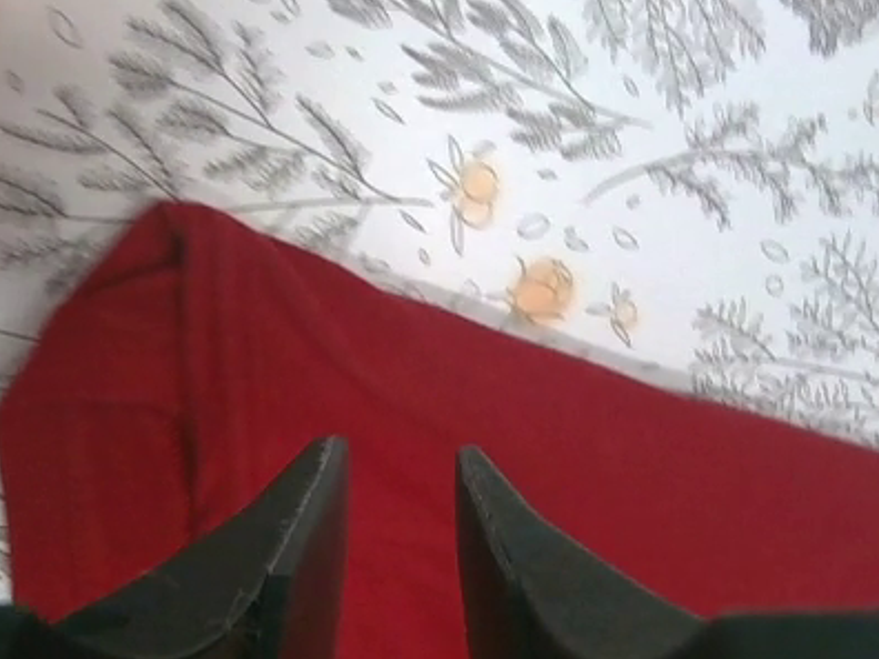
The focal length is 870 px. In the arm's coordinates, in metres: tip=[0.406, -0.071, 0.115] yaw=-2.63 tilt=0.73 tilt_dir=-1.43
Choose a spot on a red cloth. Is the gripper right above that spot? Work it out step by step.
Red cloth: pixel (214, 347)
Spot straight below the gripper: (295, 359)
Error right in the image ≈ -0.020 m
Error up in the image ≈ 0.005 m
Image right, in the arm's axes = (cos(yaw), sin(yaw)) = (cos(-2.63), sin(-2.63)) = (-0.872, -0.490)
Image up, in the arm's axes = (-sin(yaw), cos(yaw)) = (0.490, -0.872)
Move = error right · image right + error up · image up = -0.020 · (-0.872, -0.490) + 0.005 · (0.490, -0.872) = (0.020, 0.005) m
New position = tip + move = (0.406, -0.071) + (0.020, 0.005) = (0.426, -0.066) m
Length of the move = √(0.020² + 0.005²) = 0.021 m
Lined up (within 0.02 m)? 0.021 ≥ 0.02, so no
